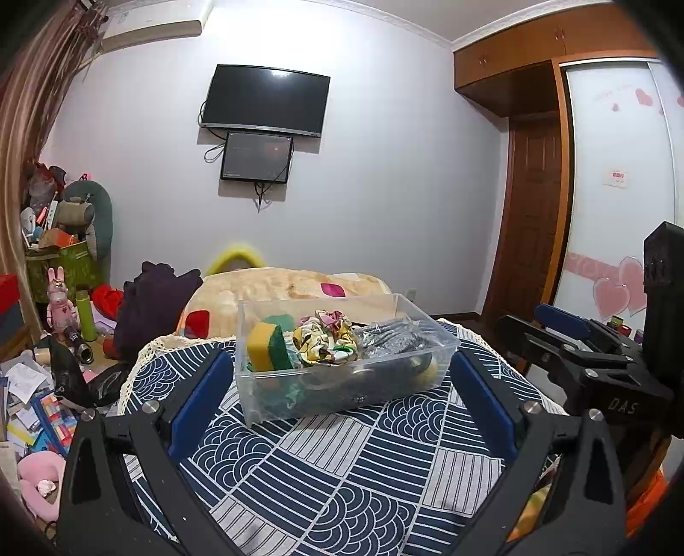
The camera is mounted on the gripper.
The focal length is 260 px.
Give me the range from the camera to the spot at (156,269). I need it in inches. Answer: 28.9 inches
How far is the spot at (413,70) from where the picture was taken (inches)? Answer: 59.1 inches
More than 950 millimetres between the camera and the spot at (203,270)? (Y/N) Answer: Y
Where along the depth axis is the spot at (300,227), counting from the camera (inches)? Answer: 63.3 inches
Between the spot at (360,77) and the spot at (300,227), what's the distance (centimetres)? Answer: 113.9 centimetres
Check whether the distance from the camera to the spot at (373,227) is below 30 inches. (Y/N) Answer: N
